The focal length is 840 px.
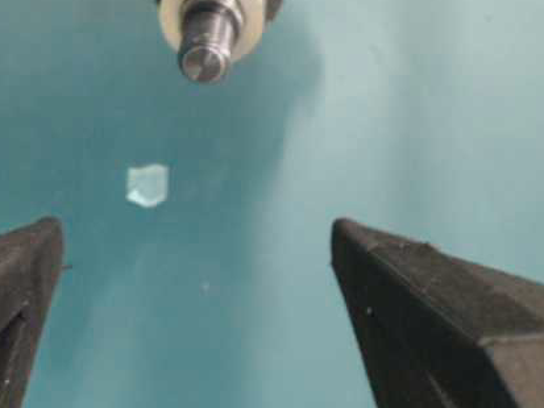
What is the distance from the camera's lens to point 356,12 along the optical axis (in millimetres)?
240

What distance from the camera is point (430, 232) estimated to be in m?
0.222

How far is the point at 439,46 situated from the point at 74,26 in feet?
0.336

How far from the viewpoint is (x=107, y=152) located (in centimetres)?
21.3

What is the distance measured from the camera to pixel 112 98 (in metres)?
0.218

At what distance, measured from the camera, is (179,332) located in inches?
7.89

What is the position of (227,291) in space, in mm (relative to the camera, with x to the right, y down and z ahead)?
(-11, 22, 206)

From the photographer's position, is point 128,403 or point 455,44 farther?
point 455,44

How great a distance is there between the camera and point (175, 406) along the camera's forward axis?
0.636ft

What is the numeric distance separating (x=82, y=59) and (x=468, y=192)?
0.358ft

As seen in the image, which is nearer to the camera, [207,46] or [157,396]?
[207,46]

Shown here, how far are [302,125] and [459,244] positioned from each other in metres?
0.052

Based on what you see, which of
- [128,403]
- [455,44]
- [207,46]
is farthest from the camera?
[455,44]

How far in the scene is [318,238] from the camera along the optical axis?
21.5cm

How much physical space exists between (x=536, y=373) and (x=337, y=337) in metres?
0.132

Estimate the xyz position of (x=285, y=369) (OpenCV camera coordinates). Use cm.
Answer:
(0.3, 4.0, 20.2)

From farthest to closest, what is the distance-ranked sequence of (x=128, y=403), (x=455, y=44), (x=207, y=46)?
(x=455, y=44) > (x=128, y=403) > (x=207, y=46)

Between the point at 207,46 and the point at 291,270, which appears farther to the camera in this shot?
the point at 291,270

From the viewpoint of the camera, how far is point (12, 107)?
0.696 feet

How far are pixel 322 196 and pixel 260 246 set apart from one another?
0.072ft

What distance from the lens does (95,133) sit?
214mm

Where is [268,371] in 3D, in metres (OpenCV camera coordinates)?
(-0.001, 0.040, 0.201)
